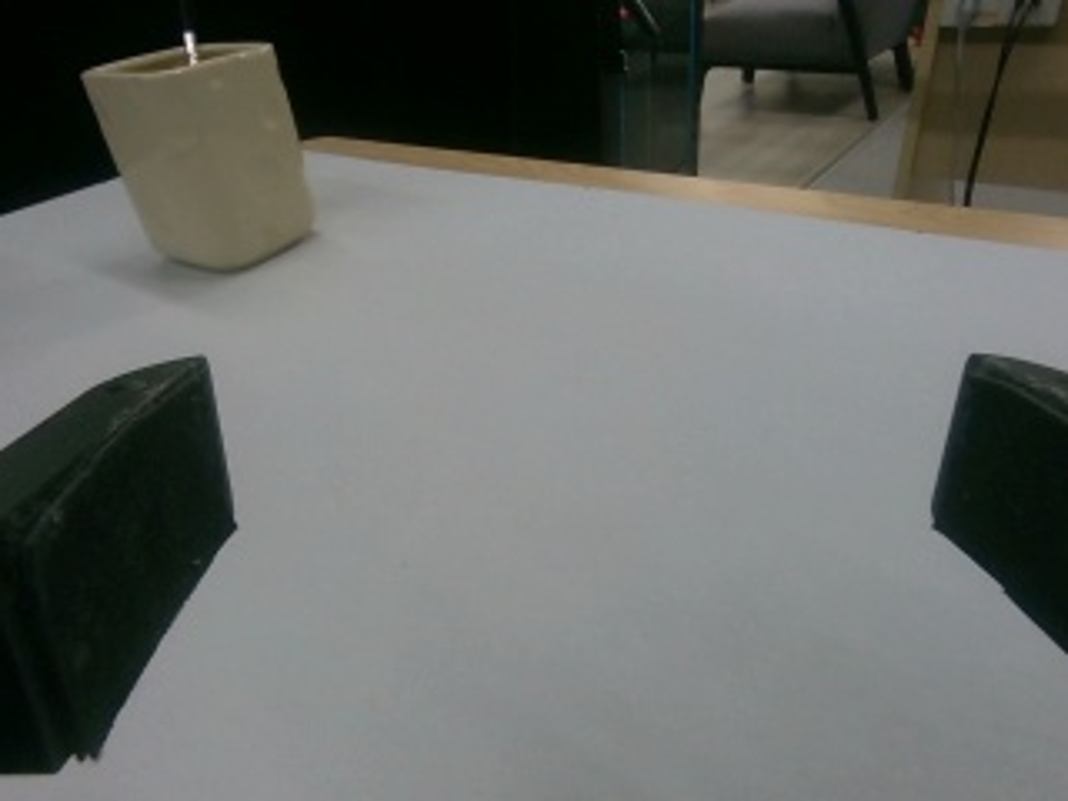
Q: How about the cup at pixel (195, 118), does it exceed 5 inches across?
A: No
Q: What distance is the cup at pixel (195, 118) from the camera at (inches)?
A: 14.4
